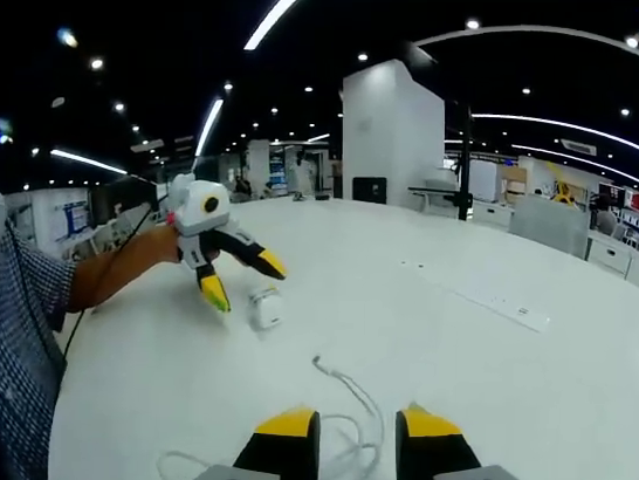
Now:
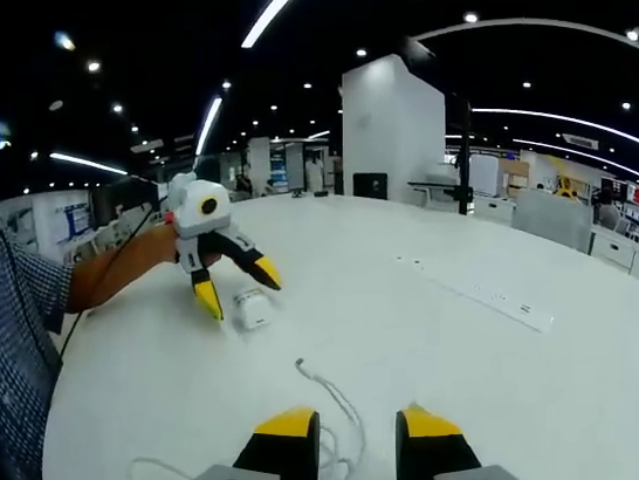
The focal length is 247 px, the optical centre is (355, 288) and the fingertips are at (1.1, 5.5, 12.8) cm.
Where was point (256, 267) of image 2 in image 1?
[261, 260]
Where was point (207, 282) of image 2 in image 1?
[213, 277]
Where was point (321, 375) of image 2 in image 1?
[339, 370]
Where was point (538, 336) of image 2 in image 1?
[537, 338]
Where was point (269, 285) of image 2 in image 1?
[274, 275]
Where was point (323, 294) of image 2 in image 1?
[331, 294]
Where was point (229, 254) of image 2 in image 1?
[230, 250]
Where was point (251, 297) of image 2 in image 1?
[266, 297]
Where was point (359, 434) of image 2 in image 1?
[379, 423]
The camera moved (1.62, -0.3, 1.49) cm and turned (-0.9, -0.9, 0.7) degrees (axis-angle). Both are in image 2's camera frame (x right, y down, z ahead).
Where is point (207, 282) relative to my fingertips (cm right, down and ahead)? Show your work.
Match in image 1: (213, 277)
Lens distortion: too large to triangulate
Estimated depth ≈ 25.3 cm
Right of the camera ≈ -17.3 cm
Down from the camera ≈ -0.6 cm
Offset = (right, down, depth) - fingertips = (-17.3, -0.6, 25.3) - (1.1, 5.5, 12.8) = (-18.4, -6.1, 12.5) cm
Between the fingers? no
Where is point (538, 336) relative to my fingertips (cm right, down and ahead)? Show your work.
Match in image 1: (537, 338)
Lens distortion: too large to triangulate
Estimated depth ≈ 22.4 cm
Right of the camera ≈ 21.3 cm
Down from the camera ≈ 5.6 cm
Offset = (right, down, depth) - fingertips = (21.3, 5.6, 22.4) - (1.1, 5.5, 12.8) = (20.2, 0.1, 9.6) cm
Between the fingers? no
